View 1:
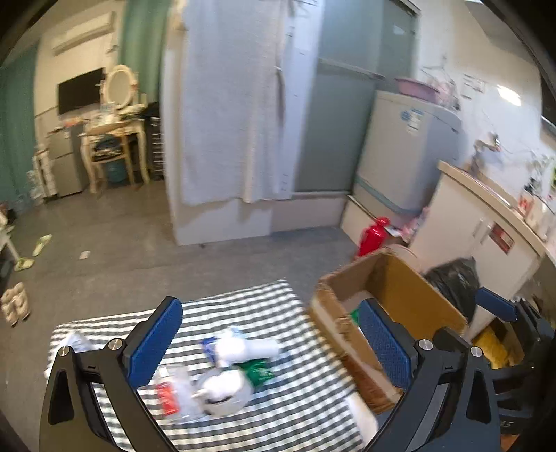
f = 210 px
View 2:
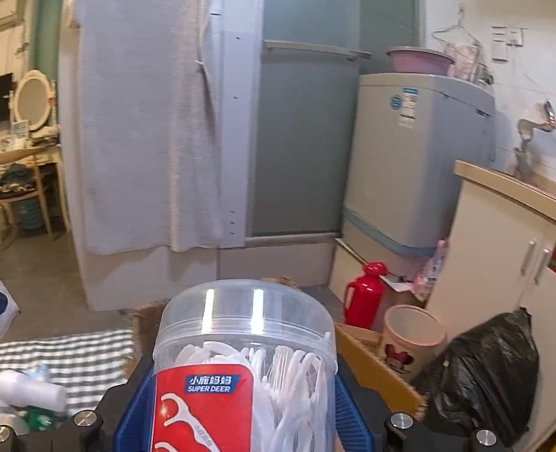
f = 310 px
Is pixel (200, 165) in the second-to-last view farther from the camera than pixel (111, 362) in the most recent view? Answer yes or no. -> yes
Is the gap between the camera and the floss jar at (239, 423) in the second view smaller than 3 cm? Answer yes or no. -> no
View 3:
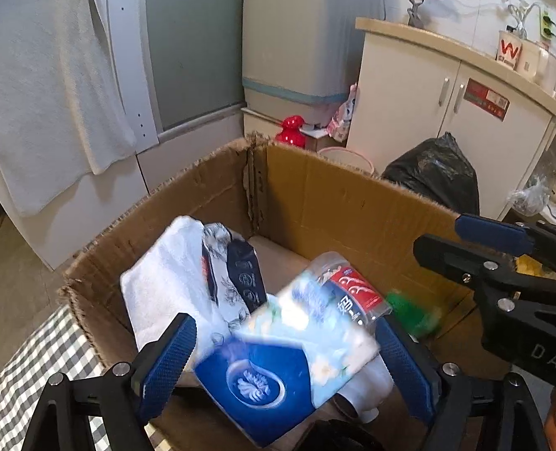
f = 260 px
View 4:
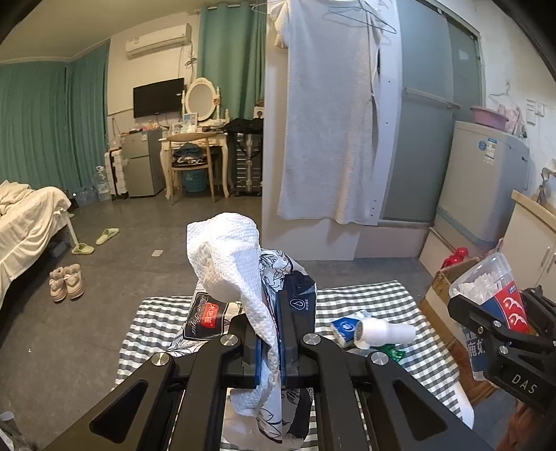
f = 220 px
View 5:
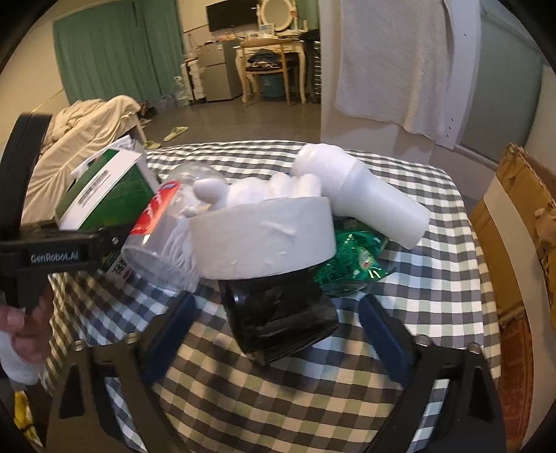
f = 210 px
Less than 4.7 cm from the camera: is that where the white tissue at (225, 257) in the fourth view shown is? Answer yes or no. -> no
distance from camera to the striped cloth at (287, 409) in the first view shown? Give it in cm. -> 25.3
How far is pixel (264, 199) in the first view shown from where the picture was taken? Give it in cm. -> 121.2
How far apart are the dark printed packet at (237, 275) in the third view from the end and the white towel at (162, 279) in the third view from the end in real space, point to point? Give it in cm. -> 6.2
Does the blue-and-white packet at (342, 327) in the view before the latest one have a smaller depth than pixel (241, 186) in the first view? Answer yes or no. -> yes
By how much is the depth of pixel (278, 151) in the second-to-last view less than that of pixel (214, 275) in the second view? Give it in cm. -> 30.7
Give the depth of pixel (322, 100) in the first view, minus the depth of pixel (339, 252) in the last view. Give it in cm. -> 88.7
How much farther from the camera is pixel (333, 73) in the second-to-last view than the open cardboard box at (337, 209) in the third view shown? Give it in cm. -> 62.0
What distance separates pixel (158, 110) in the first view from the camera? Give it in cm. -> 160.3
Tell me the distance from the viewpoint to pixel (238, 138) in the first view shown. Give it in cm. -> 94.0
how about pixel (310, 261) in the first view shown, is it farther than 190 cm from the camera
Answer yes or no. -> no
